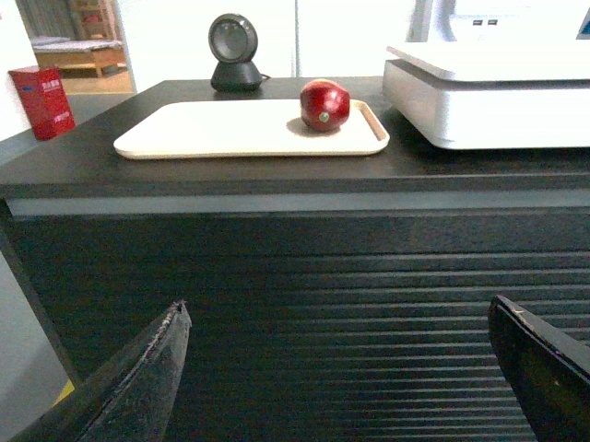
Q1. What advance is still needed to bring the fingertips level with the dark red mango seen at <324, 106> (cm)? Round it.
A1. 36 centimeters

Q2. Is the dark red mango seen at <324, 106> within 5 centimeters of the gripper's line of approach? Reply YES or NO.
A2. YES

